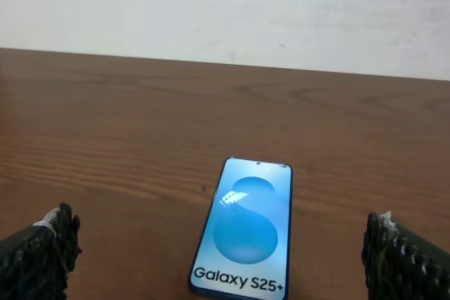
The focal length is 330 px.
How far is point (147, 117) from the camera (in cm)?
45.9
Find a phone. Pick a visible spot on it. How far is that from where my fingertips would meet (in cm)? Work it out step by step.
Where the fingertips would meet: at (220, 234), depth ≈ 9.5 cm
Phone: at (239, 265), depth ≈ 26.0 cm
Ahead = object depth − fingertip depth = 26.0 − 9.5 = 16.5 cm
Right of the fingertips ≈ 1.4 cm
Down from the fingertips ≈ 8.3 cm
Total distance = √(ahead² + right² + down²) = √(16.5² + 1.4² + 8.3²) = 18.5 cm
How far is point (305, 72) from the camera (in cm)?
60.2
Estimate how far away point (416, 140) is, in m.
0.427
